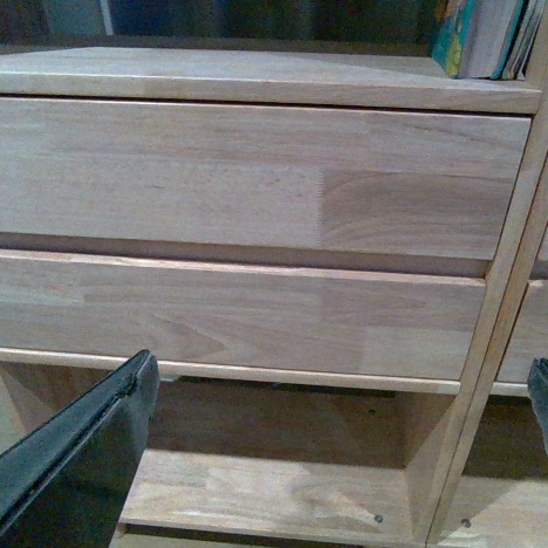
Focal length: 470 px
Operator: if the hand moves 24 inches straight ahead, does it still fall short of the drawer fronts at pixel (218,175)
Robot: no
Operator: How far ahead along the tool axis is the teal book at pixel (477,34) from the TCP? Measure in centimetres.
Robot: 33.8 centimetres
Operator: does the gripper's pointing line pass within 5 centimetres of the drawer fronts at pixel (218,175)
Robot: no
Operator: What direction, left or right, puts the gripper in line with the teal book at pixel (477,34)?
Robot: right
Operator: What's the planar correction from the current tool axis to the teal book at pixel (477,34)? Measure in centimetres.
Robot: 13.3 centimetres right, 4.9 centimetres up
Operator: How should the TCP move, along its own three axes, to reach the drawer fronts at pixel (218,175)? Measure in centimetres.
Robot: 7.9 centimetres left, 5.9 centimetres down, 31.5 centimetres forward
